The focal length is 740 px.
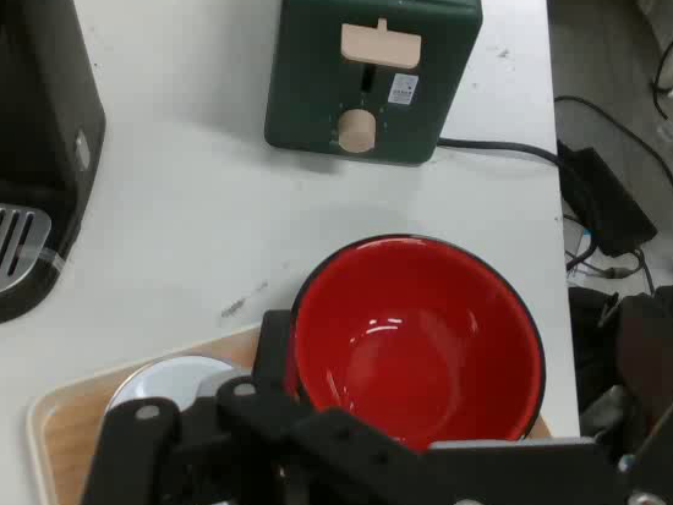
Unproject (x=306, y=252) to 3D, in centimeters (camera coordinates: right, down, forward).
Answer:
(-2.2, 0.0, 53.9)

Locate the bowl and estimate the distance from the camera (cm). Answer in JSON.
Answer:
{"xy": [417, 338], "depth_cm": 49.8}

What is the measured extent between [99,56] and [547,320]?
407 mm

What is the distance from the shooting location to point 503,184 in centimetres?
59.8

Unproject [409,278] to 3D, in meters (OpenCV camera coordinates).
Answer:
(0.048, 0.017, 0.492)

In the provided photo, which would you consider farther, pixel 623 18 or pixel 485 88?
pixel 623 18

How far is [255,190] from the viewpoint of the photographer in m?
0.558

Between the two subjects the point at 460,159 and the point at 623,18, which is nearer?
the point at 460,159

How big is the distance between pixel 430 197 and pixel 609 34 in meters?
1.173

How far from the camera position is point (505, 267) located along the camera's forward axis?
0.560 meters

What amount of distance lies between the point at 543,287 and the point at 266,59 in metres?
0.296

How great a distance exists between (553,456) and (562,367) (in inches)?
17.24

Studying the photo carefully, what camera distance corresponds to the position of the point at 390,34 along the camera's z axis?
457 millimetres

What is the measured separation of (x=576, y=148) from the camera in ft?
4.504

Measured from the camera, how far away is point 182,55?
0.615 m

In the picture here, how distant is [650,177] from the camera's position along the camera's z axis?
136.4 centimetres

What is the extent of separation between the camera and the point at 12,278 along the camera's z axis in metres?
0.468

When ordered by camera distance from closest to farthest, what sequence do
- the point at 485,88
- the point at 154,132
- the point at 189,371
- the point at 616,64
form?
1. the point at 189,371
2. the point at 154,132
3. the point at 485,88
4. the point at 616,64
